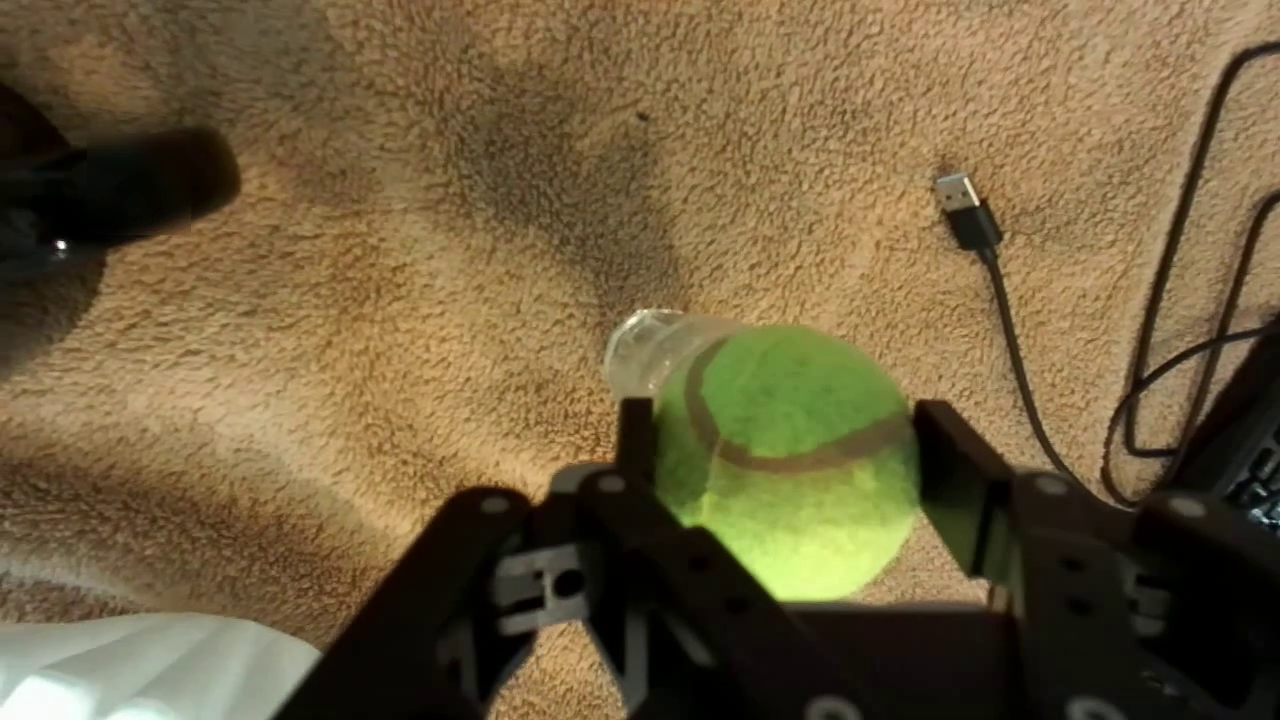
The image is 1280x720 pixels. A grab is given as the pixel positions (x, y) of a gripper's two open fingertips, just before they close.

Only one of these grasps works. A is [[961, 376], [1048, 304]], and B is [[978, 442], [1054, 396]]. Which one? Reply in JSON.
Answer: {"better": "A", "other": "off_balance"}

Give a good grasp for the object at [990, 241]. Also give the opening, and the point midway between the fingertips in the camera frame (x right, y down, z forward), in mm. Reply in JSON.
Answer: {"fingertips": [[977, 345], [1028, 310]], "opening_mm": 25, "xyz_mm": [137, -14, 281]}

